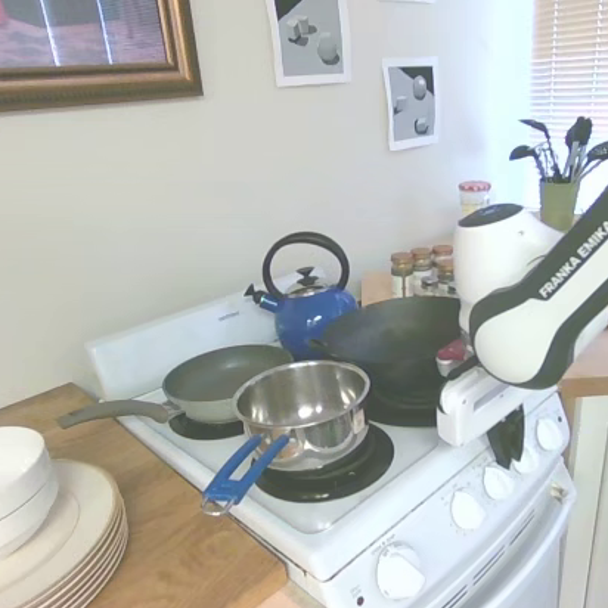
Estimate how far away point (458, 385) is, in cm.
64.8
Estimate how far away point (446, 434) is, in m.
0.67
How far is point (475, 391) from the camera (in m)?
0.65
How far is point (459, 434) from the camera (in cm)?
65.5
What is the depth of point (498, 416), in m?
0.69
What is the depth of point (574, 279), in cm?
44.9
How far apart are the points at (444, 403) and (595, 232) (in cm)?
28.2
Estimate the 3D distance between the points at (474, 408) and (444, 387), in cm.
5.1
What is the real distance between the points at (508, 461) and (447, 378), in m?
0.19
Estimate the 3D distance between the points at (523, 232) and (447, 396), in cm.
19.6
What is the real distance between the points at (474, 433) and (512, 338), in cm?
21.0
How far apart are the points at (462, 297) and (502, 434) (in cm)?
20.0
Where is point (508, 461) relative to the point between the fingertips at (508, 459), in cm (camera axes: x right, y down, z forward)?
-0.4, -0.2, -1.5
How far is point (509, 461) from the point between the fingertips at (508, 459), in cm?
1.8
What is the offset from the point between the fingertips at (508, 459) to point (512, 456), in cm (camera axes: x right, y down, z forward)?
0.1, -0.8, -1.7
